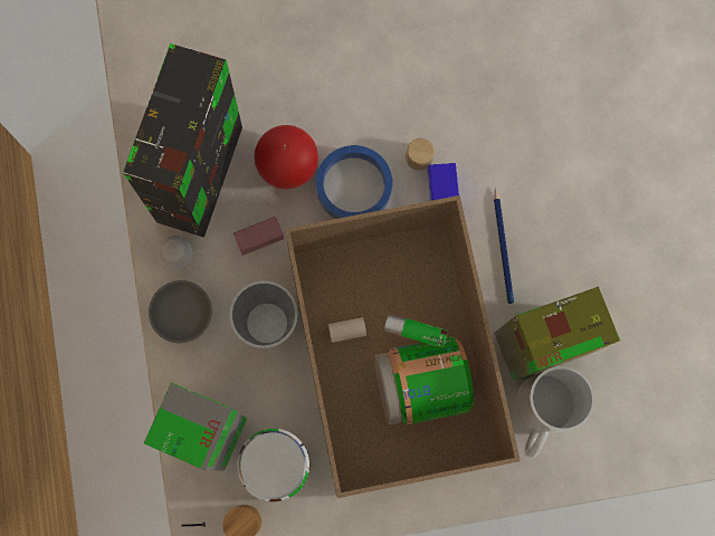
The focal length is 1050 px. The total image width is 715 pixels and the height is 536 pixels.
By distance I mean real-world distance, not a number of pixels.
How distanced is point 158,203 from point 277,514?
0.388m

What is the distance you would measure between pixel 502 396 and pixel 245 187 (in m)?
0.413

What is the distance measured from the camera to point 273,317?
49.90 inches

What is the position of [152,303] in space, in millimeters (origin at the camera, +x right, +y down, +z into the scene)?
(-247, 42, 1255)

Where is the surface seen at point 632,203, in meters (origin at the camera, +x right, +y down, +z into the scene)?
(0.341, -0.080, 1.313)

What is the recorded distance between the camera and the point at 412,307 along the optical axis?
1.276 meters

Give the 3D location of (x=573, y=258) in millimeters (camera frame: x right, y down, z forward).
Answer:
(265, -12, 1297)

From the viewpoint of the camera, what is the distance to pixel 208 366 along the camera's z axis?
1258mm

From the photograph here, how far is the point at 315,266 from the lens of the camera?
4.206ft

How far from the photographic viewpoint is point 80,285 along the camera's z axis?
2108 mm

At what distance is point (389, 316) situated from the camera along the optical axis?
3.892 feet

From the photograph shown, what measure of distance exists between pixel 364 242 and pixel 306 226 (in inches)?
5.36

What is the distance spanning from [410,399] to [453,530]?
0.952m

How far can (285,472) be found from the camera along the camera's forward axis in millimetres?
1102

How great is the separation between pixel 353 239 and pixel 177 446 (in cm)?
36.3

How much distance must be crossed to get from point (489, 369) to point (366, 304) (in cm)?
18.1

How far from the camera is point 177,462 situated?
123.6cm

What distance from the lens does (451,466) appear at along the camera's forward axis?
124.2cm
